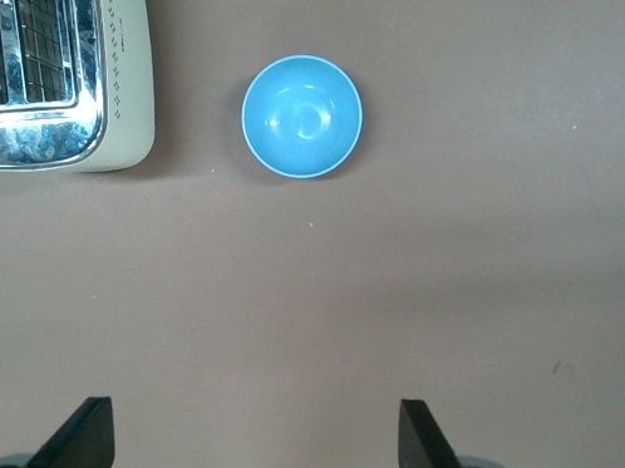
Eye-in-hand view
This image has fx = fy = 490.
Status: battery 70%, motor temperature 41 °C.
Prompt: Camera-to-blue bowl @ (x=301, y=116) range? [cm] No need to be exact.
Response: It's about 58 cm away.

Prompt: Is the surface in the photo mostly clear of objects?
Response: Yes, most of the surface is empty.

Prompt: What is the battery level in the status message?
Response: 70%

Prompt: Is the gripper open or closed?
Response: The gripper is open, with its two fingers well apart.

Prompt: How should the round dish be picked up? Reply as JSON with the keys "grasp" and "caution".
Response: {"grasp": "pinch the rim with one finger inside and one outside", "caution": "grip gently and keep it level while lifting"}

